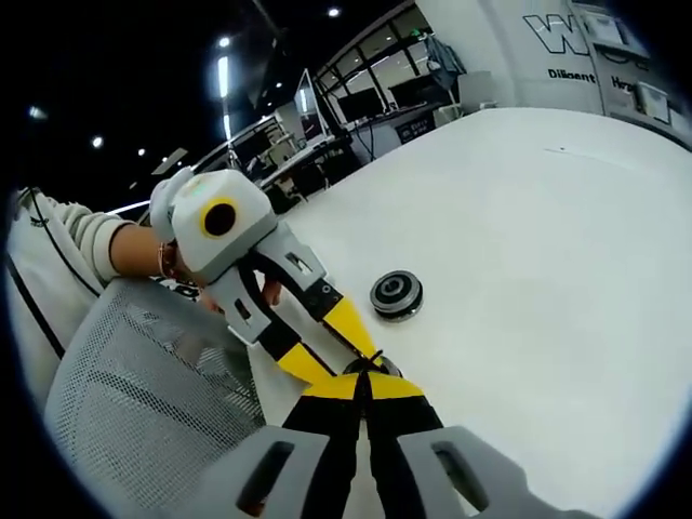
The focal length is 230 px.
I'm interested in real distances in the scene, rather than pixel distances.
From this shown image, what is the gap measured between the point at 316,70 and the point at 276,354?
17.757 ft

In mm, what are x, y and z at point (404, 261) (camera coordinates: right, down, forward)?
(50, -4, 233)

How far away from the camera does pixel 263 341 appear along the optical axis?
0.430 ft

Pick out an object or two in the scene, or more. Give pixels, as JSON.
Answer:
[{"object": "thin black rubber ring", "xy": [382, 355]}]

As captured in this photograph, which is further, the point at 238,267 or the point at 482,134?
the point at 482,134

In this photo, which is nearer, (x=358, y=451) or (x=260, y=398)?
(x=358, y=451)

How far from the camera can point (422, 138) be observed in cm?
63.0

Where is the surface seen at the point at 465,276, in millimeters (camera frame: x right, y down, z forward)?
(94, 9, 181)

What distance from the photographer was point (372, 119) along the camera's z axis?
222.0cm

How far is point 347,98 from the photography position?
214.6cm

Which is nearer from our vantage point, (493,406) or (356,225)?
(493,406)

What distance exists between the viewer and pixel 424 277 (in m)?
0.204

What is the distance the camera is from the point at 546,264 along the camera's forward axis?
144mm

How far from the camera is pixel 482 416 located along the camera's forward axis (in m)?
0.096

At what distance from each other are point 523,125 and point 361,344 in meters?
0.686

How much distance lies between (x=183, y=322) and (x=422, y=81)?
137.19 inches

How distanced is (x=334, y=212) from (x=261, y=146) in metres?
3.387

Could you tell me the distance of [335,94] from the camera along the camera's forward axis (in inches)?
154.27
